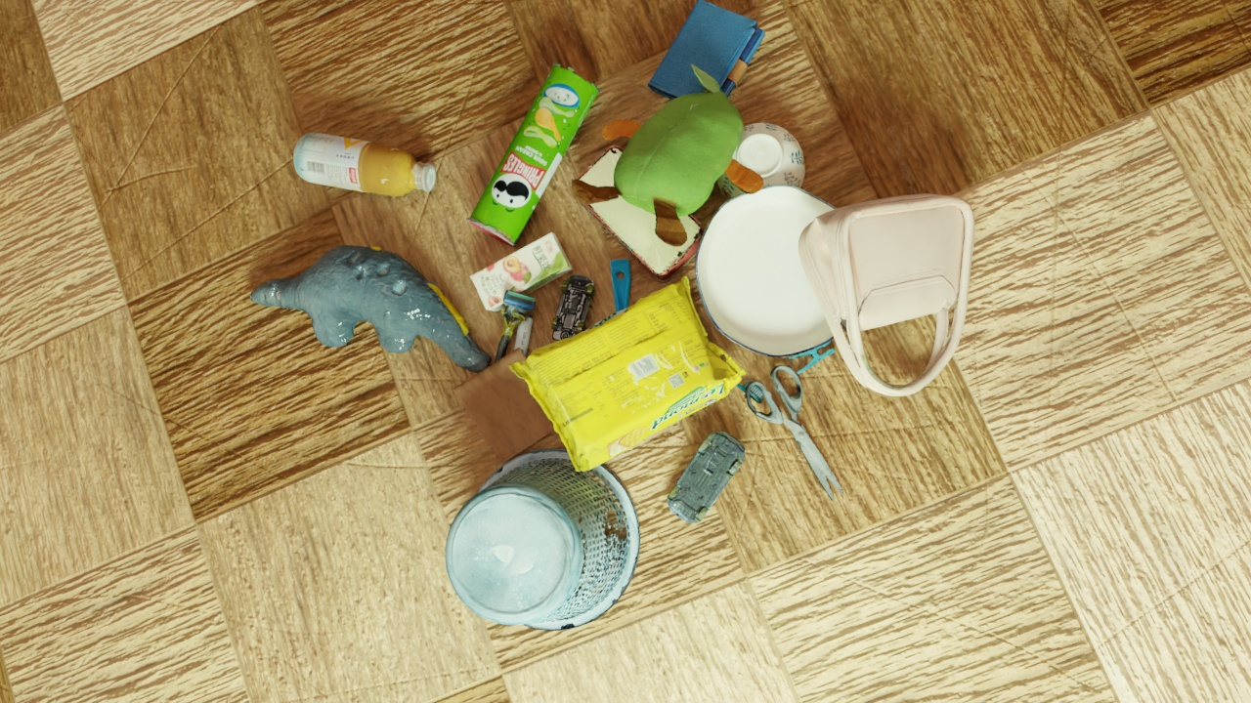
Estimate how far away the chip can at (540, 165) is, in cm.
116.4
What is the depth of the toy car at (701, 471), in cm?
109.9
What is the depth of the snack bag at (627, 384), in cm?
107.4
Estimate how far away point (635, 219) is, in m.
1.09
